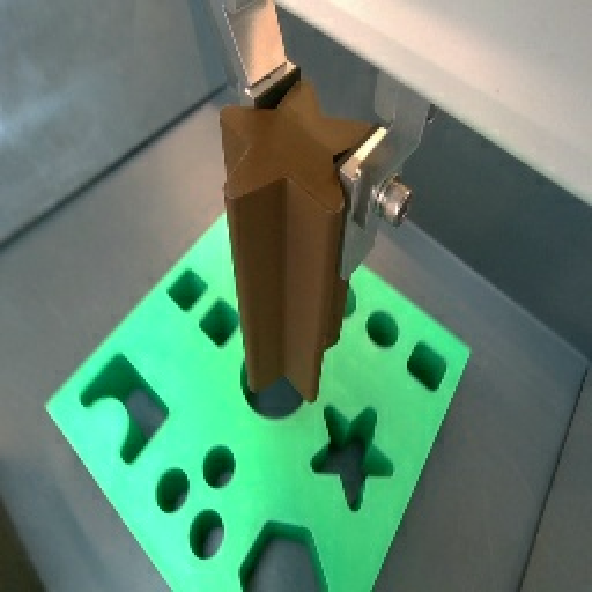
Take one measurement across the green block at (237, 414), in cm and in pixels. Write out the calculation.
Actual size ≈ 24.4 cm
Edge pixels: (93, 353), (412, 489)
Size in pixels = √((412 - 93)² + (489 - 353)²) = 347 px
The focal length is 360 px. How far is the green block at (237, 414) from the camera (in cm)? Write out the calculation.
Distance from the camera = focal length × actual size / size in pixels = 360 × 24.4 / 347 = 25.3 cm
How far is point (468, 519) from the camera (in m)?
0.278
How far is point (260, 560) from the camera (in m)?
0.260
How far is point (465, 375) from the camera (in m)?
0.331
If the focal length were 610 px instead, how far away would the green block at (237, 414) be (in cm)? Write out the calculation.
Distance from the camera = focal length × actual size / size in pixels = 610 × 24.4 / 347 = 42.9 cm
